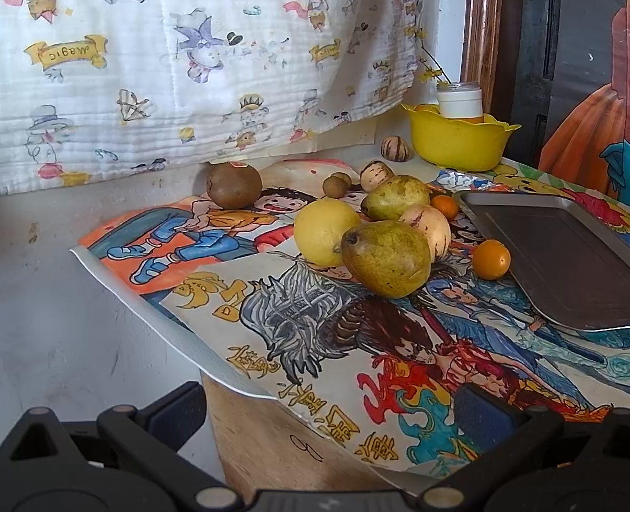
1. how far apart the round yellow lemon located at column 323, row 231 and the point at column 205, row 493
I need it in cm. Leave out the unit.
24.4
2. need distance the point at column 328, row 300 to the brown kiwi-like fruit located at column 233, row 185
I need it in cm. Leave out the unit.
20.3
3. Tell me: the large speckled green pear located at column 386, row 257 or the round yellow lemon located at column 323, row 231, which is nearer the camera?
large speckled green pear
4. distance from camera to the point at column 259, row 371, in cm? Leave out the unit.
18.4
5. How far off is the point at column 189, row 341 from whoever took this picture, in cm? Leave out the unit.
20.2
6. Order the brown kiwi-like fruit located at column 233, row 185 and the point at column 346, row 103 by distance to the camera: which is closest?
brown kiwi-like fruit located at column 233, row 185
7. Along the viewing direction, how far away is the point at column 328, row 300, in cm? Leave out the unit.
26.1
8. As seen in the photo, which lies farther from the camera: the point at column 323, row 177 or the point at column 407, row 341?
point at column 323, row 177
